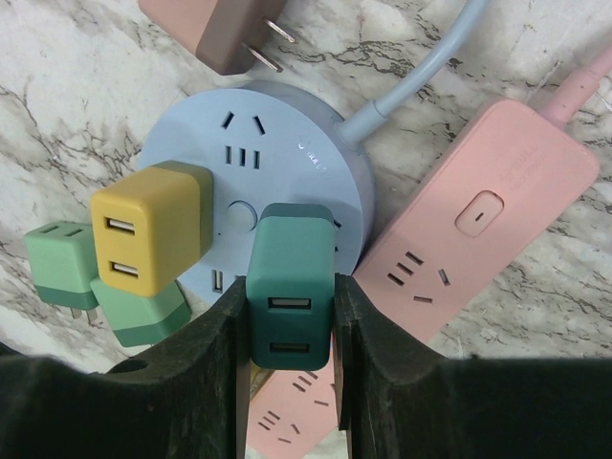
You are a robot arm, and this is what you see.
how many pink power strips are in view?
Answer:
There is one pink power strip.
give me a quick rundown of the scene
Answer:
A dark gripper is holding a teal USB charger over a round blue power hub on a marbled surface. A yellow charger sits on the hub, with two green ones beside it and a brown one with exposed prongs near the top. A pink power strip lies diagonally on the right.
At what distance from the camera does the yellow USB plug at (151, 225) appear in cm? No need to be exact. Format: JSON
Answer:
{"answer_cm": 14}
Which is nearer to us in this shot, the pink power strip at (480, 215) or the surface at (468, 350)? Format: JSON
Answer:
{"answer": "pink power strip at (480, 215)"}
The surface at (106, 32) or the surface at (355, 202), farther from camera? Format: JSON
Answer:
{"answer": "surface at (106, 32)"}
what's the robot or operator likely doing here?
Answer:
plugging in or unplugging a USB charger
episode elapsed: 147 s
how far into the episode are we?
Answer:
147 s
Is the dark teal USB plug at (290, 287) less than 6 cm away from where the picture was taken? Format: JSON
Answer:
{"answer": false}
